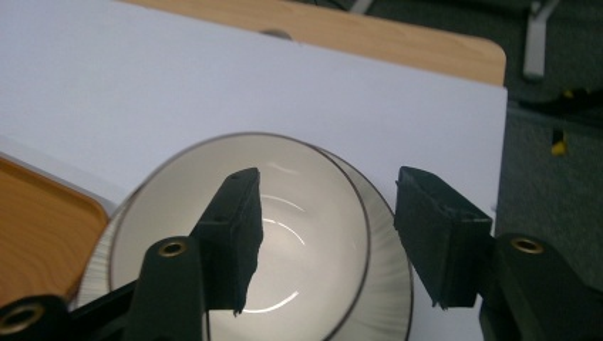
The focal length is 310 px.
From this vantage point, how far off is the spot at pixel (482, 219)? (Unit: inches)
Somewhere near 2.8 inches.
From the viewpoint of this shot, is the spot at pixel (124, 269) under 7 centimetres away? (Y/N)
N
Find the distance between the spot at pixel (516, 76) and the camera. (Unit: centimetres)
Looks like 112.7 centimetres.
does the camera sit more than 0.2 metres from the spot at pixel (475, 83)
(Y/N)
Y
